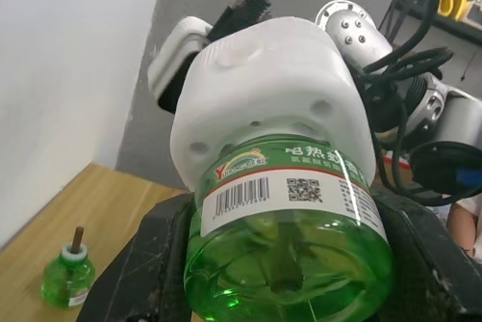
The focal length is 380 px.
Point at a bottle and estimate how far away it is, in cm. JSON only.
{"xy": [290, 208], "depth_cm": 6.3}
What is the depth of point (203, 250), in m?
0.065
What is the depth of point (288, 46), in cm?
9.7
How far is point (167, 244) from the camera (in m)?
0.068
